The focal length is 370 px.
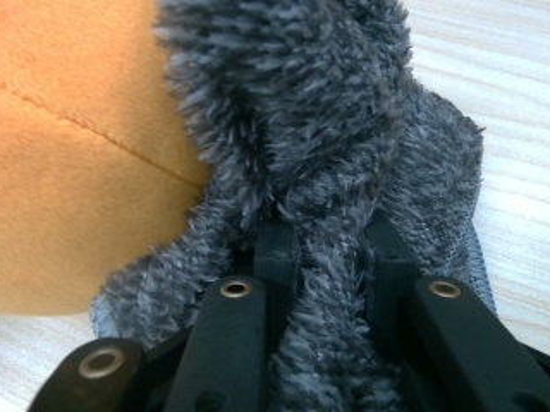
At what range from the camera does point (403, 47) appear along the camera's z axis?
0.092m

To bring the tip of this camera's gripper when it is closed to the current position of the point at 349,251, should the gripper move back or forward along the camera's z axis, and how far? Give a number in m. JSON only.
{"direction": "back", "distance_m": 0.031}

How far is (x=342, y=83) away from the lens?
0.254 feet

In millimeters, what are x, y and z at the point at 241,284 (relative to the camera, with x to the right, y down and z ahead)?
(-6, 15, 72)

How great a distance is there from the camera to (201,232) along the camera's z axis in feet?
0.289

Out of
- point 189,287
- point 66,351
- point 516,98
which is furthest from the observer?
point 516,98

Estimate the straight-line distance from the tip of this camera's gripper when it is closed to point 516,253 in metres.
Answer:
0.077

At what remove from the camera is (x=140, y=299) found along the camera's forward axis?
0.087m

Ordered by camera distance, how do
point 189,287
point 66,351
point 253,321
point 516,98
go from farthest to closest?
point 516,98, point 66,351, point 189,287, point 253,321

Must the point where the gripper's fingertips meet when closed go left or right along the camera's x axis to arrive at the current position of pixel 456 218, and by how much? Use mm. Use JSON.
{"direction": "right", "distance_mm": 40}

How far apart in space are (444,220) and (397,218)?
0.048 ft

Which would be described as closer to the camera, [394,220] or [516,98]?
[394,220]

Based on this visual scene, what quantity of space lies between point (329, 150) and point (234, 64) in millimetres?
28

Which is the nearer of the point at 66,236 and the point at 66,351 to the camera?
the point at 66,236

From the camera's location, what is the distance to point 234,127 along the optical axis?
0.257 feet

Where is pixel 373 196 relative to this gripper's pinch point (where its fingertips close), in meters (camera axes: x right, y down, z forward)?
(0.012, -0.009, -0.023)

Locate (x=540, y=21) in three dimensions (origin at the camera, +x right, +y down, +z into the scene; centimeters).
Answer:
(12.5, -8.7, 17.1)

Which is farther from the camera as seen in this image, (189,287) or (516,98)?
(516,98)

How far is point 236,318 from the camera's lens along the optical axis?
0.063 meters

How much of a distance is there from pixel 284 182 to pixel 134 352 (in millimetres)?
46

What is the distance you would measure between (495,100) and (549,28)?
0.171 ft

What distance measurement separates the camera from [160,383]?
6.2 centimetres

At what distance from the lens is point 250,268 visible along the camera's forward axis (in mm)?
83

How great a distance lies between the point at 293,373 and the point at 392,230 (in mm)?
38

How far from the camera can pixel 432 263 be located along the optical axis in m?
0.100

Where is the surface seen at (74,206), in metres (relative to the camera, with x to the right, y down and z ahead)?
(-0.049, 0.000, 0.094)
